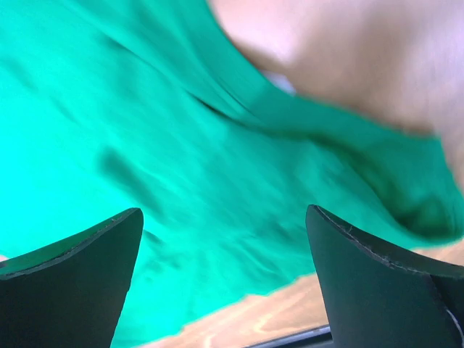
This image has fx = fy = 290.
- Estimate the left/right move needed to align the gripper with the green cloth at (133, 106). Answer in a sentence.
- Measured left/right from the fingertips, the green cloth sits 2.9 in to the left.
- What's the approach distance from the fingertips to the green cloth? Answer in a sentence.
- Projected onto the approach axis, the distance from the fingertips to the green cloth comes to 4.1 in.
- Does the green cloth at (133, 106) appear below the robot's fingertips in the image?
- No.
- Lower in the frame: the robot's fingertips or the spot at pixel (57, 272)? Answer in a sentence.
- In the frame, the spot at pixel (57, 272) appears lower than the robot's fingertips.
